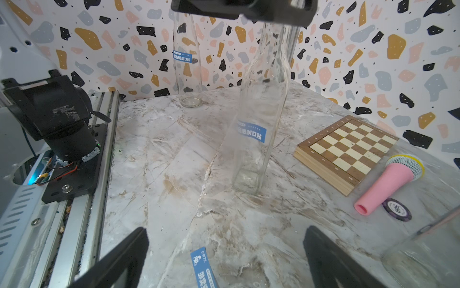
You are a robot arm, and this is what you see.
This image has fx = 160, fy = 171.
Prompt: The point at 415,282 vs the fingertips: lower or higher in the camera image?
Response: Lower.

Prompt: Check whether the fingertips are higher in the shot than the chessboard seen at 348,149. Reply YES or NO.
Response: NO.

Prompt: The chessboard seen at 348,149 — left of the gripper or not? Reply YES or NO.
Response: NO.

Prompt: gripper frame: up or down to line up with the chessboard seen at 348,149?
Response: down

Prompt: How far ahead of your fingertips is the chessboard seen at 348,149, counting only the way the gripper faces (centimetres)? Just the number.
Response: 24.3

